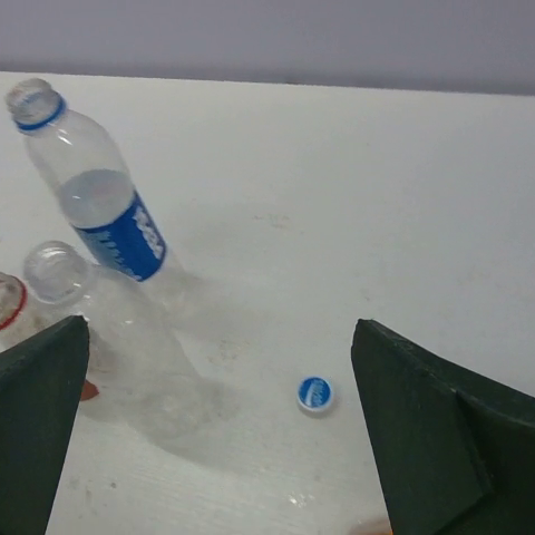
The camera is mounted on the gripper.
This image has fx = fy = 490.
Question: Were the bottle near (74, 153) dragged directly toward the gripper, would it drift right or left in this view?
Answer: right

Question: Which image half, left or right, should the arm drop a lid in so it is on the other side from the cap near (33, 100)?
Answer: right

